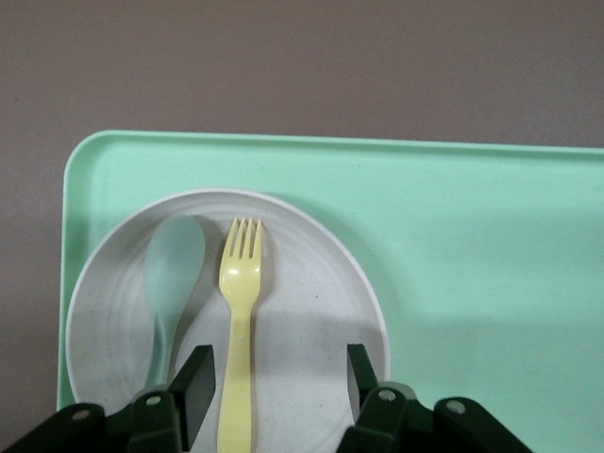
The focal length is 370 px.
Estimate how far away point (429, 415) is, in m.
0.11
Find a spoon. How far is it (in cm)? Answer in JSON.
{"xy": [176, 245], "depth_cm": 21.5}
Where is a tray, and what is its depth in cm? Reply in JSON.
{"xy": [475, 240], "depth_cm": 21.9}
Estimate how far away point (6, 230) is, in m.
0.27
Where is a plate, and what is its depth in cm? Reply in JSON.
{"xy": [317, 306], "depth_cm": 23.0}
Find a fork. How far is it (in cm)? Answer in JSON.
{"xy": [242, 255], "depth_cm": 22.4}
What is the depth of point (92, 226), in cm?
25.0
